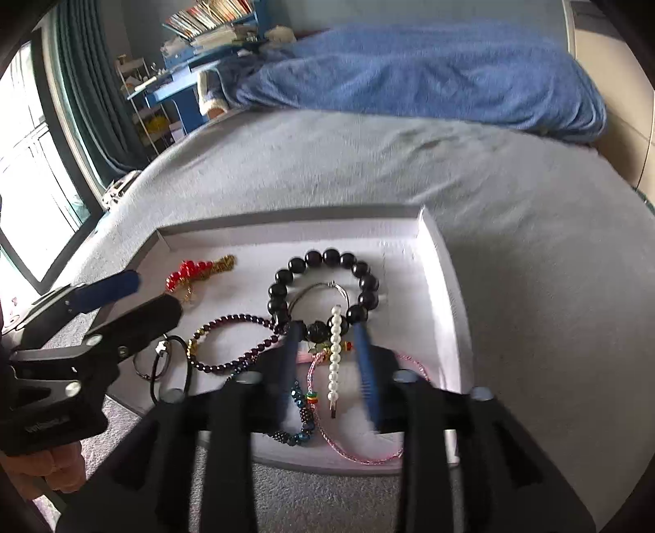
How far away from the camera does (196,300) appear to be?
209 mm

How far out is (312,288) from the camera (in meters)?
0.198

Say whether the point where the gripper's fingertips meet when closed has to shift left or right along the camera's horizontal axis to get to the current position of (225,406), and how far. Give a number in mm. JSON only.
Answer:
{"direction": "left", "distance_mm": 30}

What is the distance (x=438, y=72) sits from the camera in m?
0.489

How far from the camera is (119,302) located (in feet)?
0.629

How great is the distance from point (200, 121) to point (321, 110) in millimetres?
1339

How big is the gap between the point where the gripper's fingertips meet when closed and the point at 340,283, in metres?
0.073

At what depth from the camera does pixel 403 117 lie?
21.58 inches

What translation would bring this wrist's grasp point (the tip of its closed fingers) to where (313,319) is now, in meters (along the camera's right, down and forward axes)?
(-0.009, 0.000, 0.049)

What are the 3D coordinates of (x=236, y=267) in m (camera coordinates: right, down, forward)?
(-0.083, -0.001, 0.229)

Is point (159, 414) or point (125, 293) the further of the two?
point (125, 293)

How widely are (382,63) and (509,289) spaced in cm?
70.6

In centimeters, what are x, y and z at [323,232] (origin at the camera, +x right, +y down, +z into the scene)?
(-0.1, -3.3, 22.6)

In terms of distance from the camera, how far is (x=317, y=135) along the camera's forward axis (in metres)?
0.459

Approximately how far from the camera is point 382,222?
0.211 metres

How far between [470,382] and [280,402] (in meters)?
0.091

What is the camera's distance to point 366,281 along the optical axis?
17.8cm

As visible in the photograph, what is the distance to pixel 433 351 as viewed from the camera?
14.5cm

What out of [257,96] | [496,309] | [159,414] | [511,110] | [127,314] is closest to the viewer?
[159,414]

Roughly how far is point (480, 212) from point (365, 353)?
23.6 centimetres

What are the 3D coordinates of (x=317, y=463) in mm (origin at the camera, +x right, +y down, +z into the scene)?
(-4, 109, 111)

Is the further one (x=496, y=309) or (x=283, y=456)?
(x=496, y=309)

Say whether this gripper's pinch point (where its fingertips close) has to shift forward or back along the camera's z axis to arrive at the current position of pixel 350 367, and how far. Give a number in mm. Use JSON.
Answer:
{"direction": "forward", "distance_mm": 20}

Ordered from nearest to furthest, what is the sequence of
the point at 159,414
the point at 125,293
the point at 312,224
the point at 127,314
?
the point at 159,414, the point at 127,314, the point at 125,293, the point at 312,224

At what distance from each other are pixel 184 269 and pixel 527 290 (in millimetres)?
307

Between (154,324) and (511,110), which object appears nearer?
(154,324)

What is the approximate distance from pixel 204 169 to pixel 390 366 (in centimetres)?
49.3
